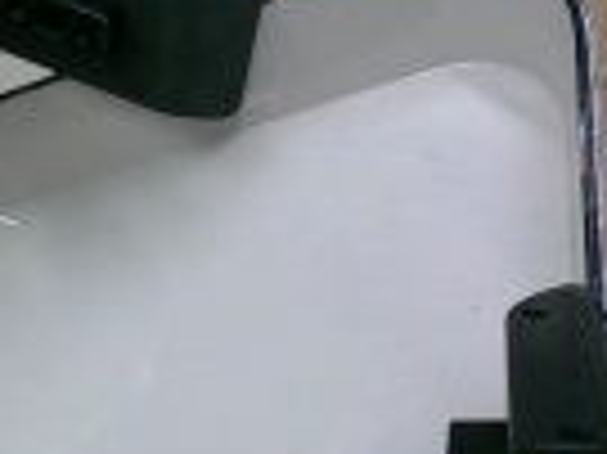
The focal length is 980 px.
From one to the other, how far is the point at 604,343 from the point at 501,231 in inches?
2.34

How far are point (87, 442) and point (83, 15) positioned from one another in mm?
71

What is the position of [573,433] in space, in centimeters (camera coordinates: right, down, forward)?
(2.1, 1.6, 7.3)

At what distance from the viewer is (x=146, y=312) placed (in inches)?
7.26

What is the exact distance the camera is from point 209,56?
0.527 feet

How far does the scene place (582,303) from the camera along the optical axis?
0.10 meters

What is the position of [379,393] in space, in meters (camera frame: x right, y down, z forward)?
(0.011, 0.025, 0.144)

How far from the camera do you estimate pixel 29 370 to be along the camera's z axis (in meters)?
0.20

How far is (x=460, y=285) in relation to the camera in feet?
0.48

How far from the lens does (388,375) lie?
14.6cm

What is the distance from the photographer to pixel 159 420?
17.2 cm

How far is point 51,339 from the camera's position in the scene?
7.68 inches

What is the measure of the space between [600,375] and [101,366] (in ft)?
0.40

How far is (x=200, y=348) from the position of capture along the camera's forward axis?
0.572 feet

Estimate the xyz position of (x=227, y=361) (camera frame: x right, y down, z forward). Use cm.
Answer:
(-1.2, 2.3, 17.0)
